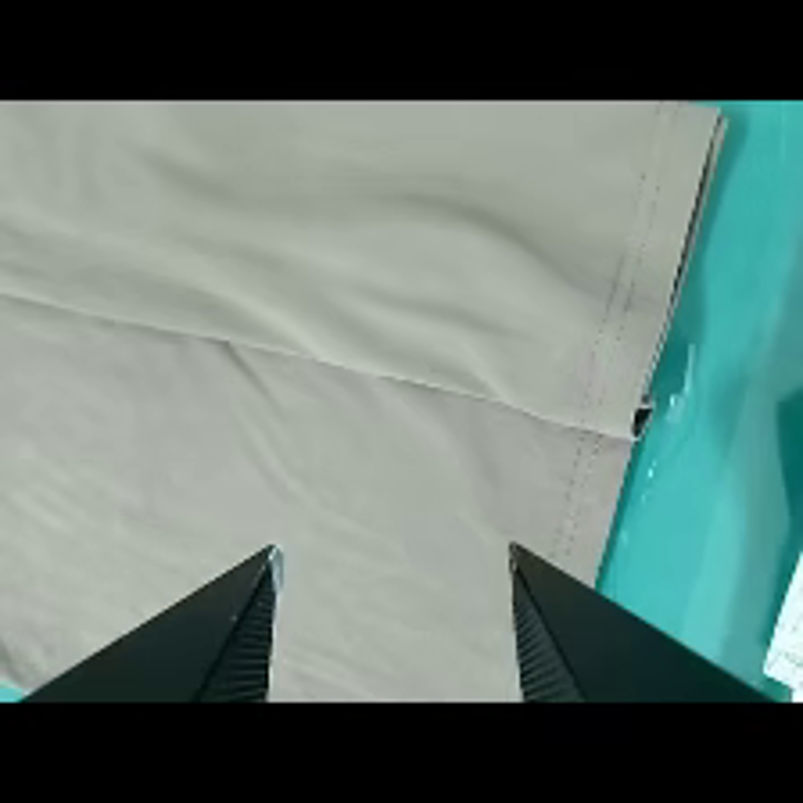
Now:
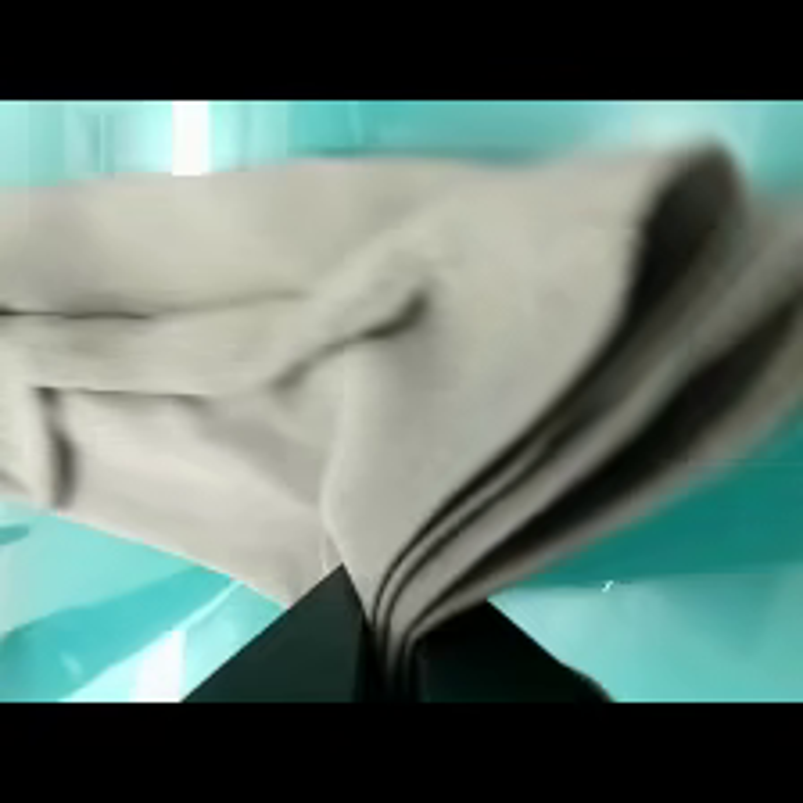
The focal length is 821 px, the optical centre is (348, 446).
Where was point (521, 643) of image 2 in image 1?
on the gripper
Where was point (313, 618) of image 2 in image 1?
on the gripper
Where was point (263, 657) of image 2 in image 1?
on the gripper
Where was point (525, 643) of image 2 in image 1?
on the gripper
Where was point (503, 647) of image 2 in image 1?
on the gripper
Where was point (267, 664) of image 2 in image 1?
on the gripper
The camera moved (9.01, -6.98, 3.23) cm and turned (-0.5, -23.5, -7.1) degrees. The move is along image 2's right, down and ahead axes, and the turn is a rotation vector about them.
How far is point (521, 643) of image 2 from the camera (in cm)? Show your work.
In image 1: it moves with the camera, so can't triangulate
Depth ≈ 12.4 cm
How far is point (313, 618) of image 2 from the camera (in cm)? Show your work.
In image 1: it moves with the camera, so can't triangulate
Depth ≈ 13.0 cm
